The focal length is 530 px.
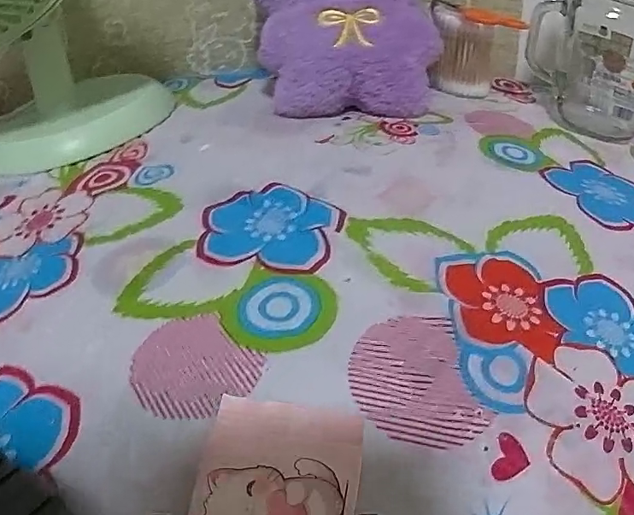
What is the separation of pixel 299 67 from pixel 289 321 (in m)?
0.228

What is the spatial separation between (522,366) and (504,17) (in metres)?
0.318

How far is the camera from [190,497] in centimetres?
15.0

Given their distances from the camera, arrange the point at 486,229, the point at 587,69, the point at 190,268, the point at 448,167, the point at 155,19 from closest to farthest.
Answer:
the point at 190,268
the point at 486,229
the point at 448,167
the point at 587,69
the point at 155,19

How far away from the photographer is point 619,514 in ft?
0.464

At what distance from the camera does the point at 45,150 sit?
14.09 inches

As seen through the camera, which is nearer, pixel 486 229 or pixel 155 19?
pixel 486 229

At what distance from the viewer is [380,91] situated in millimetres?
378

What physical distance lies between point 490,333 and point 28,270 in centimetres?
23.1

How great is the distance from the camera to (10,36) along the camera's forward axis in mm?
289

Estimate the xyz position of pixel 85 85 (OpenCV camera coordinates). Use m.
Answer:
(-0.204, -0.171, 0.439)

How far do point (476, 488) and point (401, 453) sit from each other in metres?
0.028

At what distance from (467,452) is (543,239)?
14.5 centimetres

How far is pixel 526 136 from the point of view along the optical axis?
37.6 cm

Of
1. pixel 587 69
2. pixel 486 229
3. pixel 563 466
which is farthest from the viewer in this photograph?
pixel 587 69

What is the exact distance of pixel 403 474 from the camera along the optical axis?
0.516 ft

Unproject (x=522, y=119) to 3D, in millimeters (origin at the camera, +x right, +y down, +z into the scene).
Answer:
(168, -122, 406)

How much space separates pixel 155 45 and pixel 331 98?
222 mm

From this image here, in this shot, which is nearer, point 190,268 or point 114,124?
point 190,268

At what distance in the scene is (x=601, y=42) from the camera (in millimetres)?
348

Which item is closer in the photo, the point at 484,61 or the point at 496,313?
the point at 496,313

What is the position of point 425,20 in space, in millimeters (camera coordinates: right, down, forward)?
(87, -191, 381)

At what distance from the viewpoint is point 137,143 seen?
37.5cm
